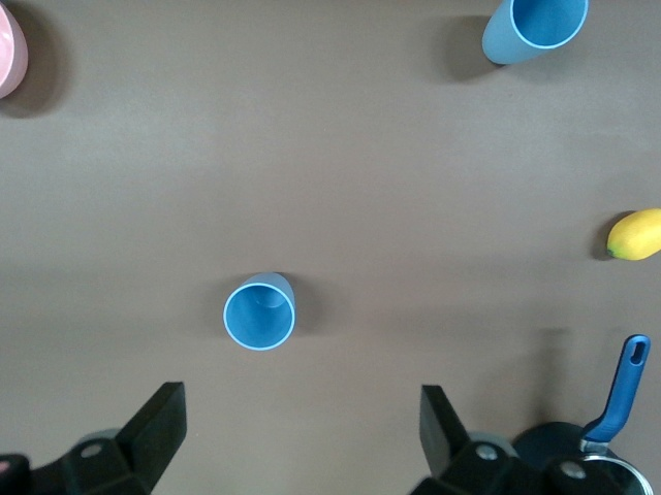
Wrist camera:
What depth does the camera see pixel (107, 394) at (mm)? -> 572 mm.
Report the depth value at pixel (459, 293). Measure in mm. -> 557 mm.
How far is pixel (295, 406) from pixel (190, 256) (mm)? -> 265 mm.
Report the depth value at pixel (87, 41). Measure in mm. -> 484 mm.
Compute the depth difference, pixel (295, 406) minus pixel (263, 333). Measure in mm. -> 105 mm.
I want to know how far pixel (87, 41) is from pixel (263, 333). Measure in mm. -> 417 mm.
Depth of pixel (342, 324) from the viewer (mm)? -> 561 mm.
